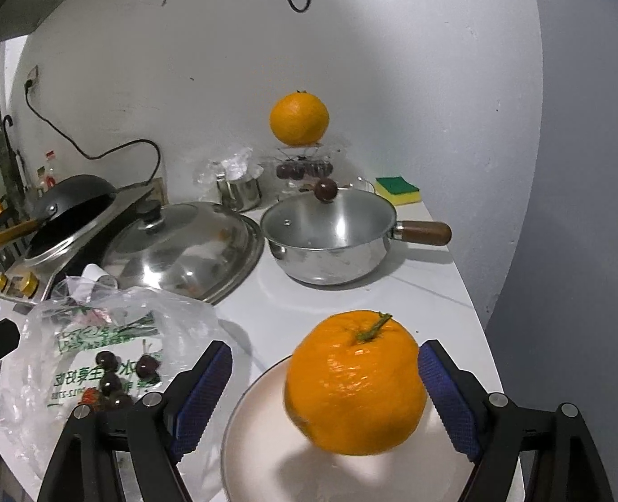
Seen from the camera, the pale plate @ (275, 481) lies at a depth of 14.0 centimeters.
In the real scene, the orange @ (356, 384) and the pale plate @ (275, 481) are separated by 10.5 centimeters, point to point.
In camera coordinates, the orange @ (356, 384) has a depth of 12.3 centimeters.
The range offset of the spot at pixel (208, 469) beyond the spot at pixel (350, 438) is 3.2 centimeters.
